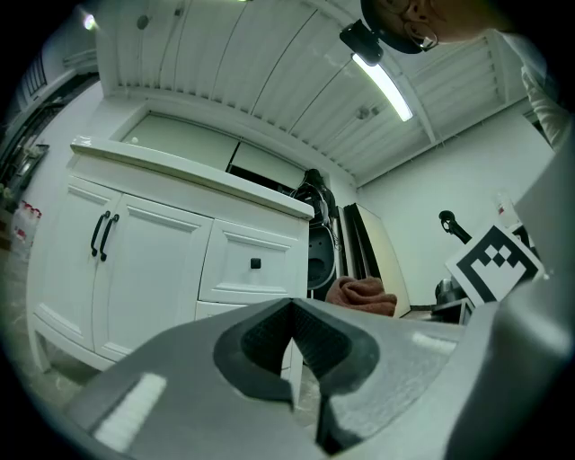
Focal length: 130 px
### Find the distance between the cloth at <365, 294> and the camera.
4.6 inches.

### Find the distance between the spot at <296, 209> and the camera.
19.8 inches.

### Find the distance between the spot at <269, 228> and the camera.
18.1 inches.

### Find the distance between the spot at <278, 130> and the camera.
86.3 inches.

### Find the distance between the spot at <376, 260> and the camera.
63.2 inches.

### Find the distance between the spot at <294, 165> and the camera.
101.7 inches.

